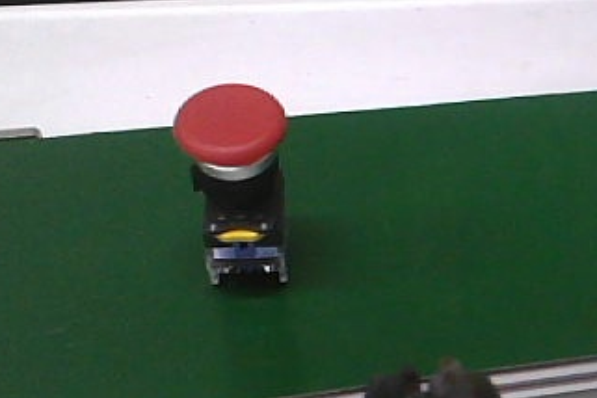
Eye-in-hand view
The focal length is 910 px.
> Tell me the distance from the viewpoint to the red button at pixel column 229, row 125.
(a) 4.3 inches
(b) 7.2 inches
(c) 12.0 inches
(c) 12.0 inches
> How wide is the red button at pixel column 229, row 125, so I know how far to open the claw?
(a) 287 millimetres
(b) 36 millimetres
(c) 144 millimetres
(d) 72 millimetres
(b) 36 millimetres
